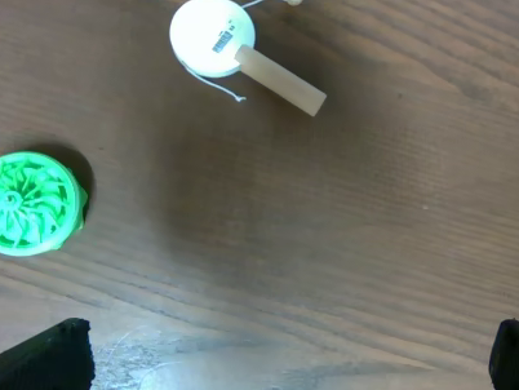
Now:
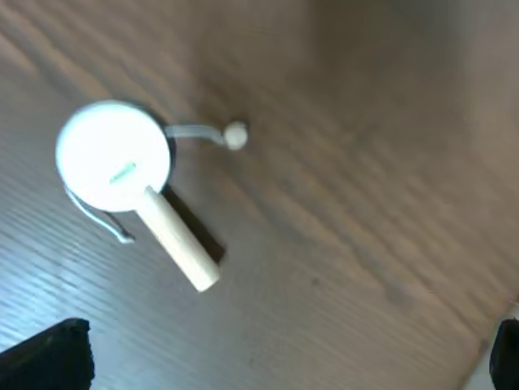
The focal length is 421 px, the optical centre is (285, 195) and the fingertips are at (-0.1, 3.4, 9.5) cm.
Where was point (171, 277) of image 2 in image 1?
[285, 122]
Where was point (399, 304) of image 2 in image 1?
[478, 97]
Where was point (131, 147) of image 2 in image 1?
[220, 22]
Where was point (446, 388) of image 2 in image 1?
out of view
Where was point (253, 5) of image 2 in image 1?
out of view
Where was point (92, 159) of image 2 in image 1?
[196, 38]
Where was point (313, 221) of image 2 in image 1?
[379, 47]
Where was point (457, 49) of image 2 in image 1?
out of view
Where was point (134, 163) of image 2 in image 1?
[227, 31]
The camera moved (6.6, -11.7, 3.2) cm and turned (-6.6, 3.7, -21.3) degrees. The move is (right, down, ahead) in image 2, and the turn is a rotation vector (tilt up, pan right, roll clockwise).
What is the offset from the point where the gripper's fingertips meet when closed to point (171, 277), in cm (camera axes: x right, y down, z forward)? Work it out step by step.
Match in image 1: (285, 122)
Lens distortion: small
Without the rotation = (285, 122) rotated by (6.6, -3.7, 21.3) degrees = (294, 72)
Parallax in y = 72 - 277 = -205 px
Pixels from centre = 72 - 195 = -123 px
Depth = (focal length · move down - pixels from centre · move ahead) / parallax = (421 · (-11.7) - (-123) · 3.2) / (-205) = (-4925.7 - (-393.6)) / (-205) = -4532.1 / (-205) = 22.1 cm
Right of the camera = (x - centre x) · depth / focal length = (171 - 285) · 22.1 / 421 = -6.0 cm
Down from the camera = (y - centre y) · depth / focal length = (277 - 195) · 22.1 / 421 = 4.3 cm
From the fingertips = (right, down, depth) - fingertips = (-6.0, 4.3, 22.1) - (-0.1, 3.4, 9.5) = (-5.9, 0.9, 12.6) cm
Would closing now pinch that exact spot? no
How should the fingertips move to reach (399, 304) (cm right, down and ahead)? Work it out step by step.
Match in image 1: (478, 97)
Lens distortion: small
Without the rotation = (478, 97) rotated by (6.6, -3.7, 21.3) degrees = (481, 122)
Parallax in y = 122 - 304 = -182 px
Pixels from centre = 122 - 195 = -73 px
Depth = (focal length · move down - pixels from centre · move ahead) / parallax = (421 · (-11.7) - (-73) · 3.2) / (-182) = (-4925.7 - (-233.6)) / (-182) = -4692.1 / (-182) = 25.8 cm
Right of the camera = (x - centre x) · depth / focal length = (399 - 285) · 25.8 / 421 = 7.0 cm
Down from the camera = (y - centre y) · depth / focal length = (304 - 195) · 25.8 / 421 = 6.7 cm
From the fingertips = (right, down, depth) - fingertips = (7.0, 6.7, 25.8) - (-0.1, 3.4, 9.5) = (7.1, 3.3, 16.3) cm
Would closing now pinch that exact spot? no
